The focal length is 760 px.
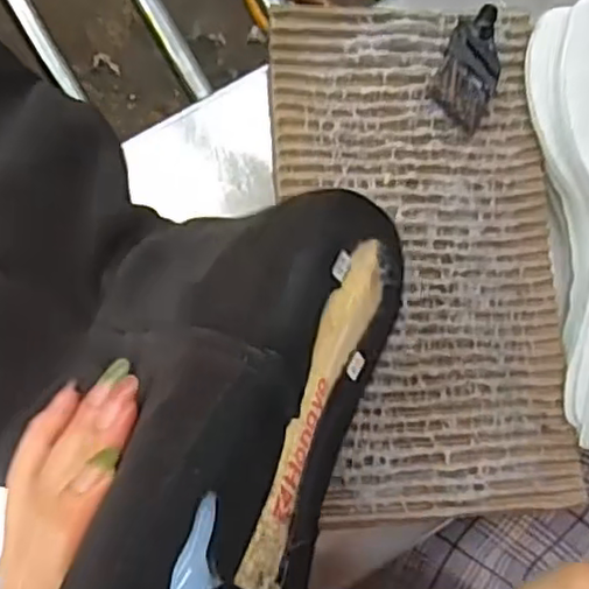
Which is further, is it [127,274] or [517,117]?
[517,117]

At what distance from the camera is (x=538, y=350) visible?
389 mm

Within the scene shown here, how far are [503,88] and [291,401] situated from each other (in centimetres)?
24.4

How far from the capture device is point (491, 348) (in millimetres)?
386

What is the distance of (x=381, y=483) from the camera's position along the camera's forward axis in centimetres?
35.8

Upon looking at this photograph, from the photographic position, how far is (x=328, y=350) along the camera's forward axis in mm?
257

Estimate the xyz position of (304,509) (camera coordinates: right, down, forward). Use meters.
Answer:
(0.003, 0.070, 0.240)

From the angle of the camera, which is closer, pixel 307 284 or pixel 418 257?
pixel 307 284

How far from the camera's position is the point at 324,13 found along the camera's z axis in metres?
0.394

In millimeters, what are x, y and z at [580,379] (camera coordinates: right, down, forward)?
(141, 43, 382)

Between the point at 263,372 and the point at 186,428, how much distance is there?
31 mm

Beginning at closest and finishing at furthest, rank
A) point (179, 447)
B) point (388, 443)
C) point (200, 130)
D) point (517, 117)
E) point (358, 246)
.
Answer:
point (179, 447) → point (358, 246) → point (388, 443) → point (517, 117) → point (200, 130)

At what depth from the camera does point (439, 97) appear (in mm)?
389

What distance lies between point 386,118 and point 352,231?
0.470ft

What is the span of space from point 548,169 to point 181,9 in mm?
360

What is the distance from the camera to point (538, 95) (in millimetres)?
403

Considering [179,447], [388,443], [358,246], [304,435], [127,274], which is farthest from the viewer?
[388,443]

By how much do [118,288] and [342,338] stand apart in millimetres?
101

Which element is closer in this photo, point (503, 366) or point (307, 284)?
point (307, 284)

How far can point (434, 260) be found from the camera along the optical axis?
390 millimetres

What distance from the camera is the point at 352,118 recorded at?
39.2 centimetres

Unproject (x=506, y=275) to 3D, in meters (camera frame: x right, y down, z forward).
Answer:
(0.108, -0.009, 0.395)

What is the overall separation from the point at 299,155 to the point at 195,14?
0.310 m
